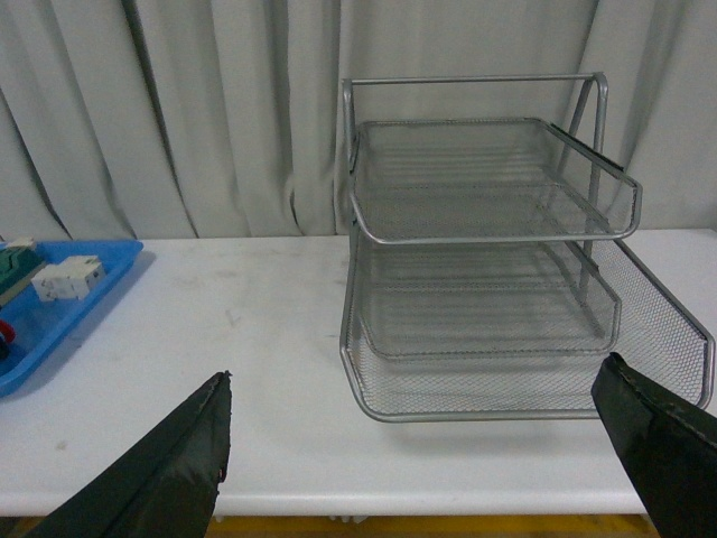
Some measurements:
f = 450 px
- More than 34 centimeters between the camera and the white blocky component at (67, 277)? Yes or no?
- yes
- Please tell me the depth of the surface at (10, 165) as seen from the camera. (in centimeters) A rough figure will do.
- 67 centimeters
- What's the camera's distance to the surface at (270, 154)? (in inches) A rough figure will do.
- 26 inches
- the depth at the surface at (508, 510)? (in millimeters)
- 346 millimeters
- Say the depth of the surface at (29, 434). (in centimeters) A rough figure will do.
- 42 centimeters
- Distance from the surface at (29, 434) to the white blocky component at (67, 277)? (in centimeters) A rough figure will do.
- 23 centimeters
